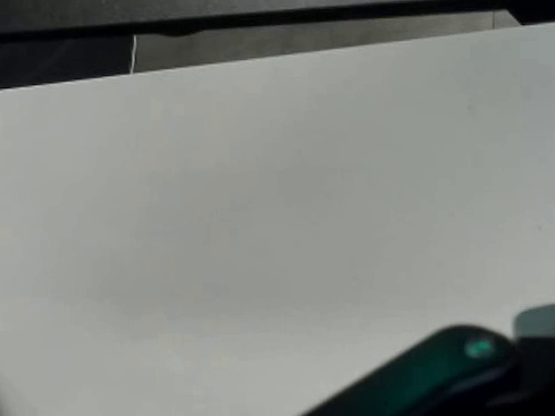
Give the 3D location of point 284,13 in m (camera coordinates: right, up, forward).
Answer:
(0.004, 0.088, 0.382)

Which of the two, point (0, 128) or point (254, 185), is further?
point (0, 128)

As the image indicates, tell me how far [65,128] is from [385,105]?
0.527ft

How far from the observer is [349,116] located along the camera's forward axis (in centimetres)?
30.3

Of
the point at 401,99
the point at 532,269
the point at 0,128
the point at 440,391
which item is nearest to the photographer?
the point at 440,391

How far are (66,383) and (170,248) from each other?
73 millimetres

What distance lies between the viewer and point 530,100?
0.26 m

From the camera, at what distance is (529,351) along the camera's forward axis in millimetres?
124

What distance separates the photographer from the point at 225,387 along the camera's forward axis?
31.6cm

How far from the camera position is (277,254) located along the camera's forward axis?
31.1 cm

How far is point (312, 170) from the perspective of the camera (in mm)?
308

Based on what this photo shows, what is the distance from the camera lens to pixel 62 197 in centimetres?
38.4

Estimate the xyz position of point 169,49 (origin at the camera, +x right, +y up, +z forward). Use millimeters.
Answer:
(-52, 81, 442)

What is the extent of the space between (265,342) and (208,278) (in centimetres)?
3.7

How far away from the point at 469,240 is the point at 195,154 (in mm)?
125

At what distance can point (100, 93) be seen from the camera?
15.01 inches

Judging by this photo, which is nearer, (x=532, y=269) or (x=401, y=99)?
(x=532, y=269)

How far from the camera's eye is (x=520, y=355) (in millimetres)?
121

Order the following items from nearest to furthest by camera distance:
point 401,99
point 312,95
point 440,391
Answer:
point 440,391 < point 401,99 < point 312,95

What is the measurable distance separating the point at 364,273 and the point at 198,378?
0.08 metres

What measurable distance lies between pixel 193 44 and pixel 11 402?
184 mm

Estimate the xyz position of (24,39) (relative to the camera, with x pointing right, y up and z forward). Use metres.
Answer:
(-0.135, 0.093, 0.497)
